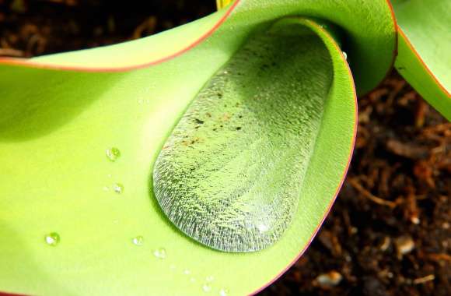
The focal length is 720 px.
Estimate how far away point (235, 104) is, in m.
0.14
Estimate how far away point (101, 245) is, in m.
0.12
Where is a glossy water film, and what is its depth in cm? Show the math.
Pixel: (246, 143)
Opposite edges: (198, 240), (304, 29)
Size in pixels = √((304 − 198)² + (240 − 29)²) = 236 px
Actual size ≈ 4.5 cm
Distance = focal length × actual size ÷ size in pixels = 720 × 4.5 ÷ 236 = 13.7 cm
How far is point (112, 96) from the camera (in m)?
0.13
